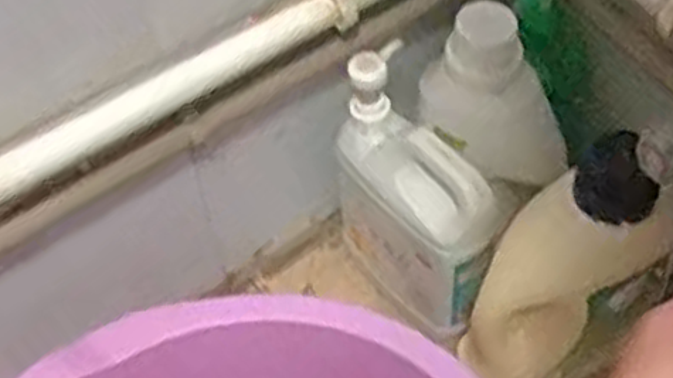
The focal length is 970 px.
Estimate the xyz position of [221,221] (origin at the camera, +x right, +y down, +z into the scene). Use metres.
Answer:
(-0.090, 0.026, 0.782)

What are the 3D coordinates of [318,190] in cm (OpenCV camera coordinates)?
(-1.5, 0.1, 82.4)

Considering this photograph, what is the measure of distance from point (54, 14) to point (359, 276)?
380 mm

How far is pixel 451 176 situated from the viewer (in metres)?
0.683

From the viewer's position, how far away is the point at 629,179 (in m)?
0.628

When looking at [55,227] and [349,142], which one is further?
[349,142]

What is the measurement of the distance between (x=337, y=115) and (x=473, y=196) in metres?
0.149

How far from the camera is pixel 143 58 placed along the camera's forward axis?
62.6 centimetres

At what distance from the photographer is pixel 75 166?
0.621 m

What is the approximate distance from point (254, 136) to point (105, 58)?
151mm

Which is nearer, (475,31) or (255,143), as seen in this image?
(475,31)

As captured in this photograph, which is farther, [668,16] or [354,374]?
[354,374]

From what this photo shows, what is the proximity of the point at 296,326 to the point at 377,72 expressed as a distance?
0.610ft

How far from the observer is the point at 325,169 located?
80.8 cm

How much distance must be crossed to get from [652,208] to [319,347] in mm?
248

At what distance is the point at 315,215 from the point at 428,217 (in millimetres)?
185

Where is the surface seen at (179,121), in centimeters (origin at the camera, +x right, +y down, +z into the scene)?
(-10.4, -4.5, 65.6)

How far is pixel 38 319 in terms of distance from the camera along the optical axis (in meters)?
0.727

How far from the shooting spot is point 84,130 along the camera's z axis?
0.603 metres

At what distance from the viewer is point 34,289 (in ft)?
2.306

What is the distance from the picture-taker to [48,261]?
695 millimetres
